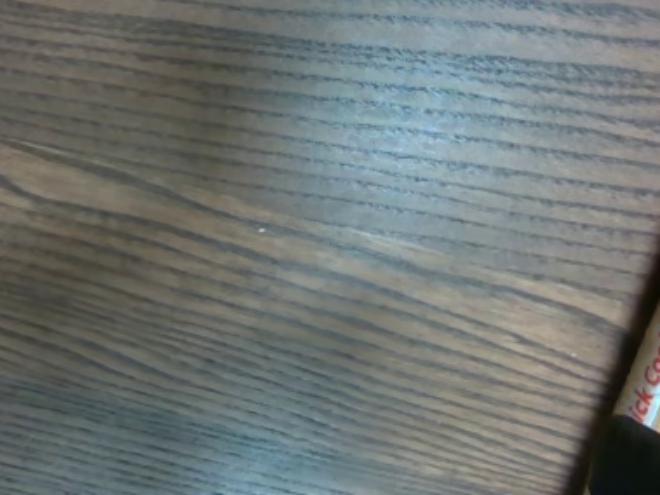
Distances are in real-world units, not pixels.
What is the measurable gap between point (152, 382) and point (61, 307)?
0.037 m

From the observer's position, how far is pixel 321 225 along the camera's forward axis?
7.01 inches

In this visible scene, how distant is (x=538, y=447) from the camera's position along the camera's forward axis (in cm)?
19.7

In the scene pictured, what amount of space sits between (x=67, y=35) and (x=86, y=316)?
85 millimetres

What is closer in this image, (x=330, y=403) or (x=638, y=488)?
(x=638, y=488)

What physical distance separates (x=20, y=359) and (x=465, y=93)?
164mm

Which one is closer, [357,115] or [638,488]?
[638,488]

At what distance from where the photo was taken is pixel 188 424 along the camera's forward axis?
182 mm

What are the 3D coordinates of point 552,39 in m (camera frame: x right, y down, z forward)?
(0.068, -0.064, 0.179)

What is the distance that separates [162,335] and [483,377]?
4.17 inches

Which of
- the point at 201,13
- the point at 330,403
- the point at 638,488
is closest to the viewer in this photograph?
the point at 638,488

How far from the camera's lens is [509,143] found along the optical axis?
182 mm

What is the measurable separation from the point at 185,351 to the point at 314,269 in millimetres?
49

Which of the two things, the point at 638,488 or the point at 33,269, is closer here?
the point at 638,488

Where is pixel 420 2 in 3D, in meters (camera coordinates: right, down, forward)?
(0.027, -0.074, 0.173)

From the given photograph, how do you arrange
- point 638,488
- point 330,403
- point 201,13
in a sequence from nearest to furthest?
point 638,488, point 201,13, point 330,403

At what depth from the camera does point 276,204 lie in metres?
0.175

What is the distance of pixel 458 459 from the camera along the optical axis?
19.5cm

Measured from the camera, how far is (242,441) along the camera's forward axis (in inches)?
7.28

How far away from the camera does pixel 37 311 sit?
17.1 centimetres

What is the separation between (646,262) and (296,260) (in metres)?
0.115

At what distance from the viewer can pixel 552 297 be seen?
19.1 cm

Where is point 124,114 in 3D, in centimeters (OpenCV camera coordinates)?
(-6.2, -4.0, 16.6)
